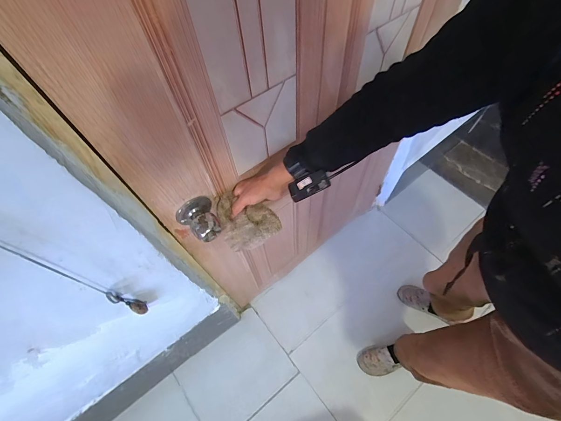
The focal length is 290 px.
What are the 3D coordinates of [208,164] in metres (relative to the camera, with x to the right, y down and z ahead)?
(-0.128, -0.081, 0.513)

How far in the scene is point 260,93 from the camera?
0.467m

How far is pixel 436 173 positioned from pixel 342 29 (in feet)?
4.013

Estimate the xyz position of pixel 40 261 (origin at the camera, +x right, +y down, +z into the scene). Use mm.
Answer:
(-333, 71, 401)

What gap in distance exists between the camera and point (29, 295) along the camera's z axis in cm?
46.7

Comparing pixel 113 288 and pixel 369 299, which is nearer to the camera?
pixel 113 288

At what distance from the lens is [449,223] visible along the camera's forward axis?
1417 mm

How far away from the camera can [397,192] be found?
1.471m

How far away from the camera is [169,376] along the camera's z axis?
1.153 meters

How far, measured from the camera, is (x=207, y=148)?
0.486 meters

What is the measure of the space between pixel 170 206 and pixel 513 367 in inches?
25.60

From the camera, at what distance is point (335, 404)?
3.526 ft

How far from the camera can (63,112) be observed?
1.035 ft

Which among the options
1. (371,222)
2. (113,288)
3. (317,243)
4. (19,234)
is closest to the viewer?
(19,234)

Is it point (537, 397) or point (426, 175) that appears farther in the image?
point (426, 175)

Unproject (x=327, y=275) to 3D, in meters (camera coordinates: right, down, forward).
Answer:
(0.219, 0.303, 1.337)

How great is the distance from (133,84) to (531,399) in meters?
0.744

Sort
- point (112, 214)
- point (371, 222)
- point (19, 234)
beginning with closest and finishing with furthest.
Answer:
point (19, 234)
point (112, 214)
point (371, 222)

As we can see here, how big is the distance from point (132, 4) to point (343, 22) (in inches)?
13.06

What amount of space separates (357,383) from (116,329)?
2.982ft

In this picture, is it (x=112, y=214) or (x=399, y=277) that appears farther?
(x=399, y=277)

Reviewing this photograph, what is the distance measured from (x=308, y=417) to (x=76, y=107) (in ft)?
3.978

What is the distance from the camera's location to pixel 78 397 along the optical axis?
76.0 centimetres
